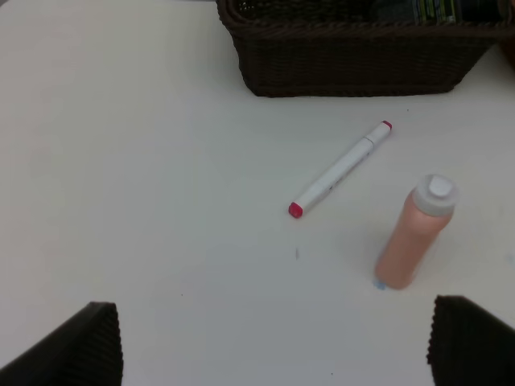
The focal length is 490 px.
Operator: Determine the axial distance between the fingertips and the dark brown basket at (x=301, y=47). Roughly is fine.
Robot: around 39 centimetres
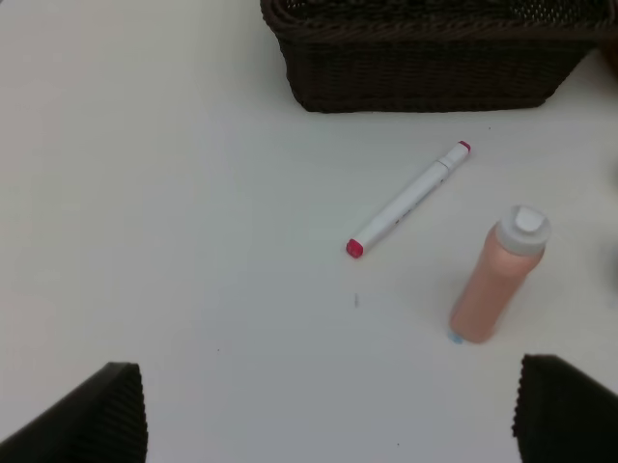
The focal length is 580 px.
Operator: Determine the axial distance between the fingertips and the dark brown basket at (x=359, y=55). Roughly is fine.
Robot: around 36 centimetres
